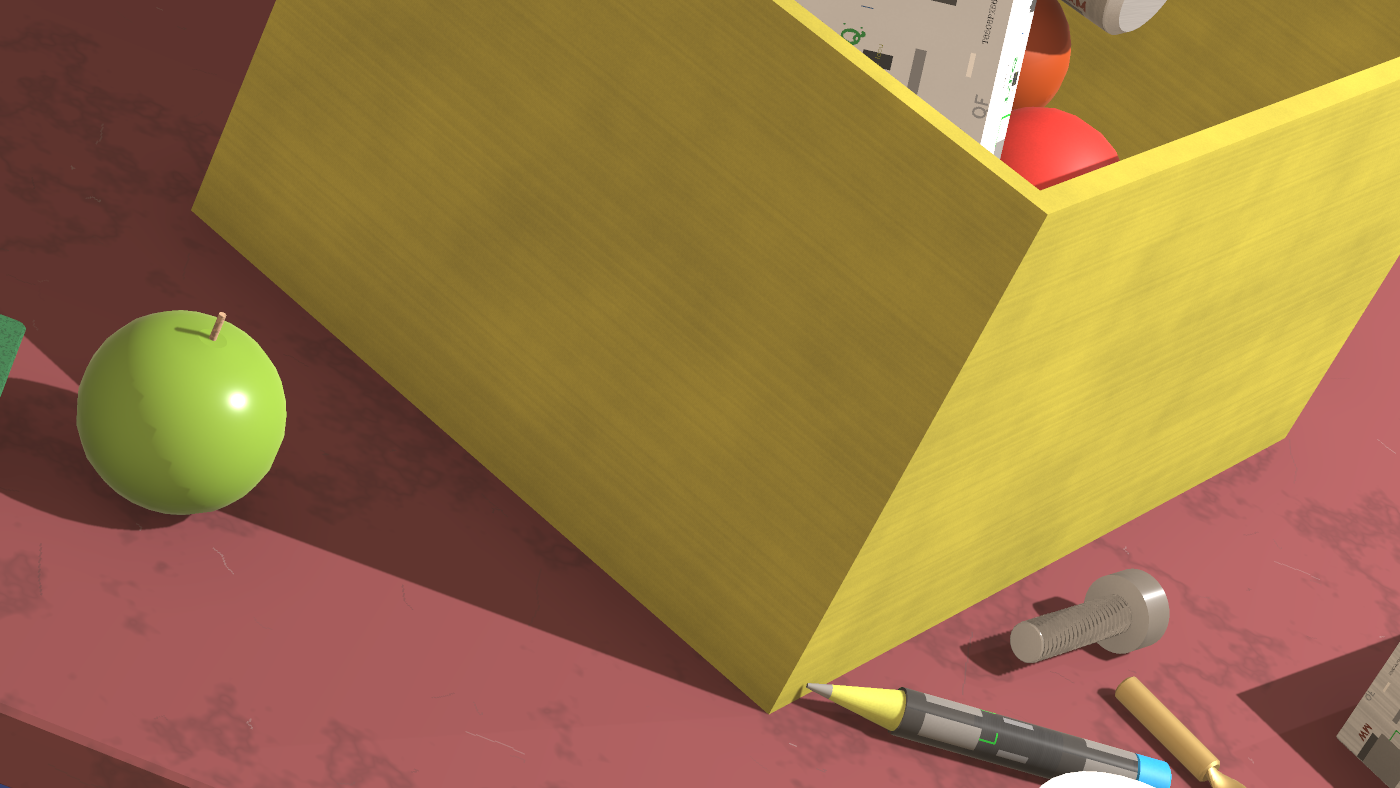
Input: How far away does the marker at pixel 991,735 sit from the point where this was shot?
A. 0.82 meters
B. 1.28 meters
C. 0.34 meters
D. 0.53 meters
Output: B. 1.28 meters
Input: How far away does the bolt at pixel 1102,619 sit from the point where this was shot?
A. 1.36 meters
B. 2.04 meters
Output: A. 1.36 meters
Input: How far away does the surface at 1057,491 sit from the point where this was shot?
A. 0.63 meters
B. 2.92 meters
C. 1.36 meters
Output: C. 1.36 meters
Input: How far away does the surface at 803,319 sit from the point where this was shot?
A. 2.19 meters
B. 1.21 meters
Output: B. 1.21 meters
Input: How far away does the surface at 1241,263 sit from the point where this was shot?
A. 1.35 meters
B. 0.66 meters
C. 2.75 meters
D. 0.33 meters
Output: A. 1.35 meters
